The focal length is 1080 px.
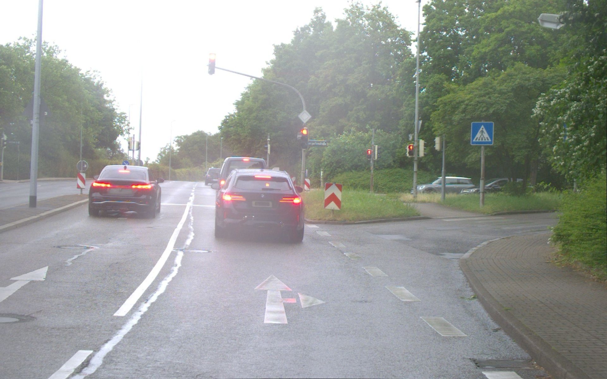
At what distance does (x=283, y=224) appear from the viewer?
73.2 ft

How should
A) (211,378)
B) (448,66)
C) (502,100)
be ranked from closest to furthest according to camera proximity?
(211,378), (502,100), (448,66)

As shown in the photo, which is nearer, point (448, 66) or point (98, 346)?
point (98, 346)

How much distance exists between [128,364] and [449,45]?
6662 cm

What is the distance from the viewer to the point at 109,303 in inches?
478

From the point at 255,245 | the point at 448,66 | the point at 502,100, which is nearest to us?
the point at 255,245

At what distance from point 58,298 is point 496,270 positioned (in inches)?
308

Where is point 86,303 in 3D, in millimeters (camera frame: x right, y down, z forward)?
(-2405, 1320, 12138)

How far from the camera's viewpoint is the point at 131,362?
8835mm

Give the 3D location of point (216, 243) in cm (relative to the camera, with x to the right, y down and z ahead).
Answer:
(-173, 115, 2197)

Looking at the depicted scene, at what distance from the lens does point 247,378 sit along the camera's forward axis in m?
8.17

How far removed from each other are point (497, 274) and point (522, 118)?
26119 mm

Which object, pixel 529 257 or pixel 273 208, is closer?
pixel 529 257

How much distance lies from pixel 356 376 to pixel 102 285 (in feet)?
21.5

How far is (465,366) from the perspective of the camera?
29.1 ft

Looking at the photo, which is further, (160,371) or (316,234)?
(316,234)

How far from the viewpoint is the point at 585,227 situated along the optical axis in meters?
17.2

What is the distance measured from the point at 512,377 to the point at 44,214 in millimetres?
20775

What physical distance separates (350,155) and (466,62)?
11083 millimetres

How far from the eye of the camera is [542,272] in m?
17.2

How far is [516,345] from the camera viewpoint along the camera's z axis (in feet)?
33.3

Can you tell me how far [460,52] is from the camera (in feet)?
240

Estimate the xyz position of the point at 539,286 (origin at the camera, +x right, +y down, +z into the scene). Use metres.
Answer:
(3.27, 1.38, 14.86)
